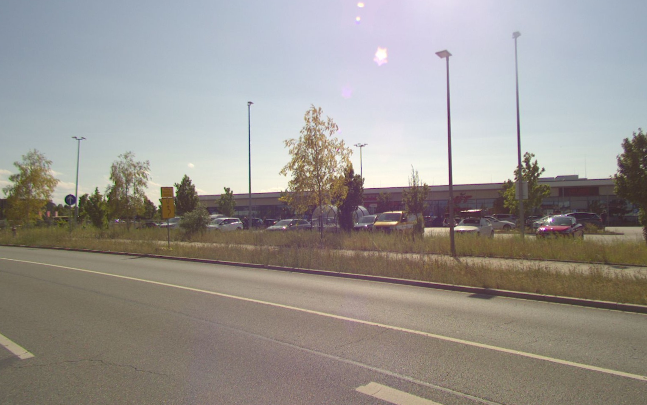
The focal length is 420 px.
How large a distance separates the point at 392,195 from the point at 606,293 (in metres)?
66.2

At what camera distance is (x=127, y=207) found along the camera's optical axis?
31.1m

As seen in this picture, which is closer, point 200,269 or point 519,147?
point 200,269

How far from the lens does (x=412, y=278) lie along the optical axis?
398 inches

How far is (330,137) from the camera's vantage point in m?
22.2

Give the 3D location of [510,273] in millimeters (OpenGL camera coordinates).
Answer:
(4011, -1483, -9075)

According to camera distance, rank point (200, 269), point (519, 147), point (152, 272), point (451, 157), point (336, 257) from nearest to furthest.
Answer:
1. point (152, 272)
2. point (200, 269)
3. point (336, 257)
4. point (451, 157)
5. point (519, 147)

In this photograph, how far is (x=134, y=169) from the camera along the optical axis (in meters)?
32.5

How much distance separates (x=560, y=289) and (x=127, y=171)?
31.0 metres

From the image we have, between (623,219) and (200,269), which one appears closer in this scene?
(200,269)

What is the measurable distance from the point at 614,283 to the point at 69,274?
1290 cm

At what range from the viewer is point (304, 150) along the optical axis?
21746 millimetres

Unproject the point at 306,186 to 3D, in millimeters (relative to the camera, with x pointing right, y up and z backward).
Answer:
(-837, 753, -20953)

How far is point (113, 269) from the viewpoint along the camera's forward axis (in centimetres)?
1265

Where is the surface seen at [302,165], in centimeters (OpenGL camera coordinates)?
(-106, 187, -2182)

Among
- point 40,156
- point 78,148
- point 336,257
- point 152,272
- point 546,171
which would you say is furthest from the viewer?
point 78,148

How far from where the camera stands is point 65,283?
31.4 ft

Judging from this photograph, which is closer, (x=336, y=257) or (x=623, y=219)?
(x=336, y=257)

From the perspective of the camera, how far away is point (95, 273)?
1160cm

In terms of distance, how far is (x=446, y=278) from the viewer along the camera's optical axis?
9.66 m

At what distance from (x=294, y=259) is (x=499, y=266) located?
5603mm

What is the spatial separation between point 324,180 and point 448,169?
30.2 ft

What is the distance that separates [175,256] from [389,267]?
29.6ft
